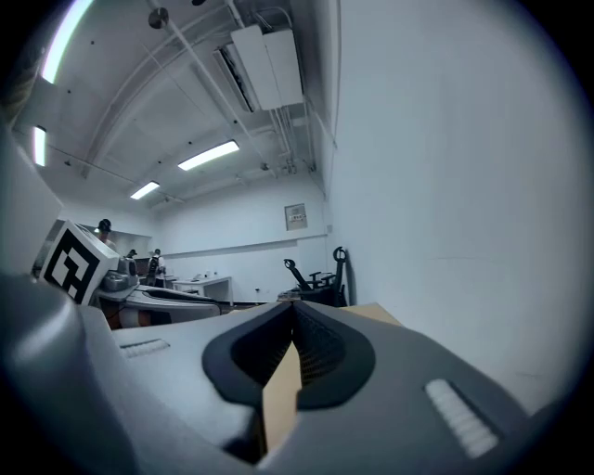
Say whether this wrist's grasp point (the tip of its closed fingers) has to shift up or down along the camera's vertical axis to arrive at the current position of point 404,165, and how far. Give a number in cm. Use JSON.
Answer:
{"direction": "up", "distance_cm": 27.2}

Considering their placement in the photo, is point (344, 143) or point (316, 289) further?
point (316, 289)

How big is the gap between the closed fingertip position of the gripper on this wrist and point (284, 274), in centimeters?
287.5

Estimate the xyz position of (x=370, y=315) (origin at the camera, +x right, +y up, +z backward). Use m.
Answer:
(0.387, -0.426, -0.603)

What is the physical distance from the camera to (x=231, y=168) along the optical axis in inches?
110.02

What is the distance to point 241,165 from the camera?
2.759m

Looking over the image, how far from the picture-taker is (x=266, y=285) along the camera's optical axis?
2.894 m

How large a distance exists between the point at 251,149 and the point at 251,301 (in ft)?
10.487

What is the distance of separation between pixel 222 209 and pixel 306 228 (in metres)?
2.087

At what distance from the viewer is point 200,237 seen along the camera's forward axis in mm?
3189

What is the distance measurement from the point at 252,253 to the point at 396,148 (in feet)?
9.918

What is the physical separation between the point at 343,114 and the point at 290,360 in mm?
1347

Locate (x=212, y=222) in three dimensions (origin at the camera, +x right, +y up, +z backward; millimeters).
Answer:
(-2050, 259, -3167)

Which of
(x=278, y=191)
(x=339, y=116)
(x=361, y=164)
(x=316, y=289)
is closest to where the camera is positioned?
(x=361, y=164)

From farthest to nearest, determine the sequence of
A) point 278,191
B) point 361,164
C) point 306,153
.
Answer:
1. point 278,191
2. point 306,153
3. point 361,164

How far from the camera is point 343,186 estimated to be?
1209 mm

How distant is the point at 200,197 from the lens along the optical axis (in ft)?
10.826

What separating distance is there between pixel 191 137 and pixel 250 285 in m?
3.165

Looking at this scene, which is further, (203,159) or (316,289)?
(203,159)

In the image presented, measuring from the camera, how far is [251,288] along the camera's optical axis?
2.946 m

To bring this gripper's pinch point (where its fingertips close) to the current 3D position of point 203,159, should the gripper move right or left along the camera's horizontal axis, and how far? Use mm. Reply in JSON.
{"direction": "left", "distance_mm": 1422}

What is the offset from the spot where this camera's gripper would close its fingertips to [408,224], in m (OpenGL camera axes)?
(0.398, 0.083, -0.297)

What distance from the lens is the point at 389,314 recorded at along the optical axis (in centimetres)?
56.9

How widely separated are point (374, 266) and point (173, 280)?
4566 mm

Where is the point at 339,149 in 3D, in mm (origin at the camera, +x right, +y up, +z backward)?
(386, 723, -1087)

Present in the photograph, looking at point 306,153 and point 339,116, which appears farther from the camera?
point 306,153

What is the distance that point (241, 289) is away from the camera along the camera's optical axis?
2.977 metres
